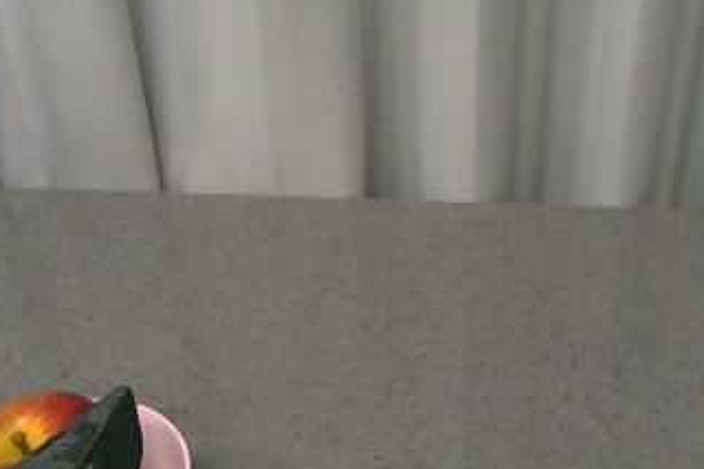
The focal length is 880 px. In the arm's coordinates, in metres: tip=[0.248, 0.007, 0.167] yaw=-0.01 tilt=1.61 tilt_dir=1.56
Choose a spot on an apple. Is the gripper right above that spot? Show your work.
Apple: pixel (29, 421)
Where the gripper would land: below the image
Error right in the image: about -0.185 m
Error up in the image: about 0.224 m
Image right, in the arm's axes = (cos(yaw), sin(yaw)) = (cos(-0.01), sin(-0.01)) = (1.000, -0.010)
Image up, in the arm's axes = (-sin(yaw), cos(yaw)) = (0.010, 1.000)
Move = error right * image right + error up * image up = -0.185 * (1.000, -0.010) + 0.224 * (0.010, 1.000) = (-0.183, 0.226) m
Target = tip + move = (0.248, 0.007) + (-0.183, 0.226) = (0.065, 0.233) m
Distance to move = sqrt((-0.183)^2 + 0.226^2) = 0.291 m
Lined up (within 0.02 m)? 0.291 >= 0.02, so no
